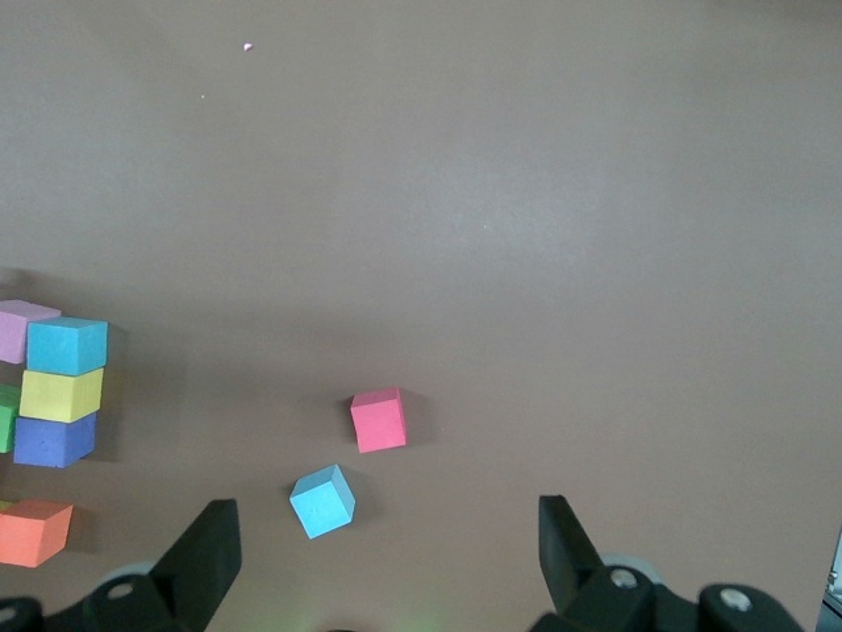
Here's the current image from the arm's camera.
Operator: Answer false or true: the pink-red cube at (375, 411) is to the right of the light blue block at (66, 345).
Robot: true
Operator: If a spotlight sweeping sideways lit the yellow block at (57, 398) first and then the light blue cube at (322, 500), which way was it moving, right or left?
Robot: right
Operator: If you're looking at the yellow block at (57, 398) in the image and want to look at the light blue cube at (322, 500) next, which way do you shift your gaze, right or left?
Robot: right
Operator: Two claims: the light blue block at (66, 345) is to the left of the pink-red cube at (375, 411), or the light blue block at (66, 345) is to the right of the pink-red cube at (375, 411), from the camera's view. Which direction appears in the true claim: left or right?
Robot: left
